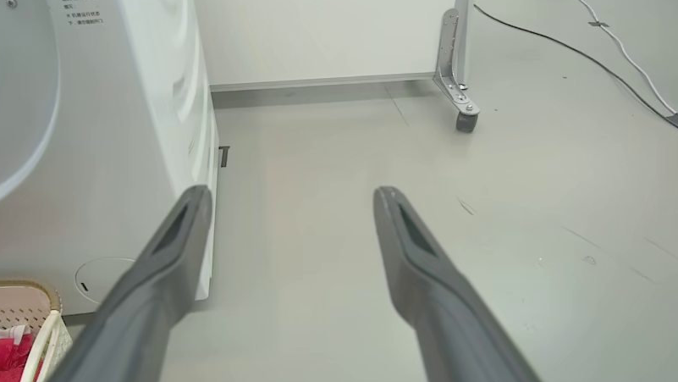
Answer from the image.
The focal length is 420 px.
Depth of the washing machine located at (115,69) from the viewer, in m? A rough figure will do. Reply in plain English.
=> The estimated depth of the washing machine located at (115,69) from the camera is 0.34 m.
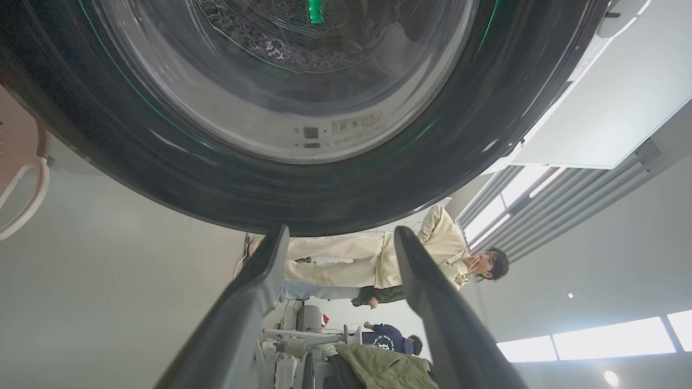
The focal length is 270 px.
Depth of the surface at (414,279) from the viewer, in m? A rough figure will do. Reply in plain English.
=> The estimated depth of the surface at (414,279) from the camera is 0.08 m.
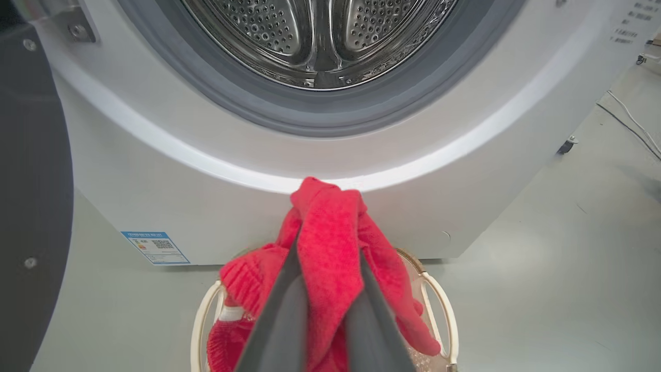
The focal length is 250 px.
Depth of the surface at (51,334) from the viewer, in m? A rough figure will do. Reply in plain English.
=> The estimated depth of the surface at (51,334) from the camera is 0.37 m.
